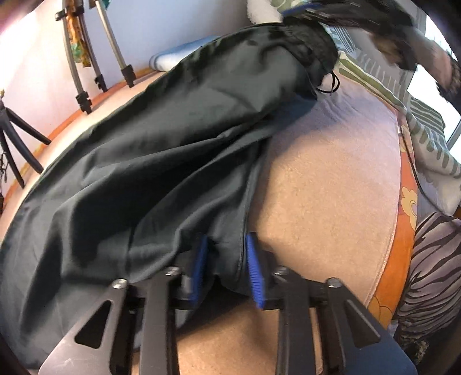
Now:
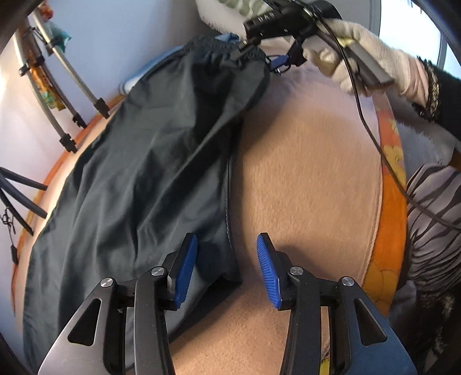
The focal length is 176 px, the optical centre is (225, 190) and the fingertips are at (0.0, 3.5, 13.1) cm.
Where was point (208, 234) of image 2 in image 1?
[219, 236]
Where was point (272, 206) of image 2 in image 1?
[296, 222]
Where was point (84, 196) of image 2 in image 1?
[91, 165]
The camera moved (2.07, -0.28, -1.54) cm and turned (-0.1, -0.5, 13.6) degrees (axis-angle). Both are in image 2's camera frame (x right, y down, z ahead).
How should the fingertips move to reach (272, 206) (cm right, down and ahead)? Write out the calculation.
Match in image 1: (296, 222)
Lens distortion: too large to triangulate
Depth: about 14.2 cm
Right of the camera = (x - centre x) * depth / focal length = (272 - 225) * 14.2 / 176 = 3.8 cm
Down from the camera = (y - centre y) * depth / focal length = (206 - 190) * 14.2 / 176 = 1.3 cm
Offset = (right, down, depth) - fingertips = (3.8, 1.3, 14.2) - (0.0, 3.5, 13.1) = (3.8, -2.2, 1.1) cm
If I closed now, would that point be between the fingertips? no
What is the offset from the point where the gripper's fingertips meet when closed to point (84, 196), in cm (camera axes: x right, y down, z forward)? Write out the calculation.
Match in image 1: (91, 165)
Lens distortion: too large to triangulate
Depth: about 17.4 cm
Right of the camera: about -18.2 cm
Down from the camera: about 0.8 cm
Offset = (right, down, depth) - fingertips = (-18.2, 0.8, 17.4) - (0.0, 3.5, 13.1) = (-18.2, -2.7, 4.3) cm
If I closed now, would that point be between the fingertips? no
